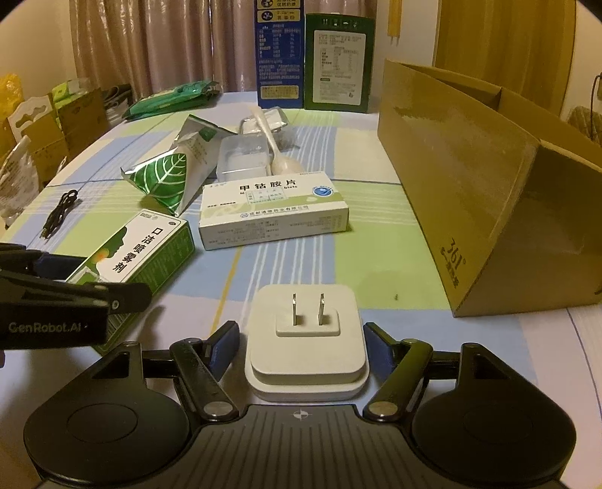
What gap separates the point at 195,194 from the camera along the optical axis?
0.932ft

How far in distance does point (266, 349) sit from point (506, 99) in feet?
1.58

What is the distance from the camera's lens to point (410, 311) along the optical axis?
179 mm

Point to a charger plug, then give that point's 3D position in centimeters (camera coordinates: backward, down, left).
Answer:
(306, 331), at (-11.9, 3.0, -0.3)

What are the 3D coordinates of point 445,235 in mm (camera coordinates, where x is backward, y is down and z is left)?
(-188, -18, -107)

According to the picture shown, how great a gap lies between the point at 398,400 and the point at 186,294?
0.547 feet

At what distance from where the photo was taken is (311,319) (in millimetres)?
125

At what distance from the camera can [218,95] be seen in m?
0.61

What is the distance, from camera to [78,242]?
0.23 metres

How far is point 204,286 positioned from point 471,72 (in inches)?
31.14

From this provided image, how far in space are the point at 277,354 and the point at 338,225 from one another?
0.14 metres

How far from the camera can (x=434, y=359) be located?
3.34 inches

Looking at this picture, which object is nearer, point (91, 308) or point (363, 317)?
point (91, 308)

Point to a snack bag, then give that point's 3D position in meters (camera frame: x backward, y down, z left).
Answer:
(166,180), at (-0.255, -0.081, 0.135)

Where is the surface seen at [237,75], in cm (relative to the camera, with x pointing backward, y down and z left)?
(-121.6, -96.9, 32.7)

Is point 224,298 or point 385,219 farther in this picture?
point 385,219

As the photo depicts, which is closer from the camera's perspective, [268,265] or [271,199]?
[268,265]

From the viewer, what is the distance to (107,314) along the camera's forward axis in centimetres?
11.3

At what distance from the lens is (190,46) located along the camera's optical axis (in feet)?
3.56
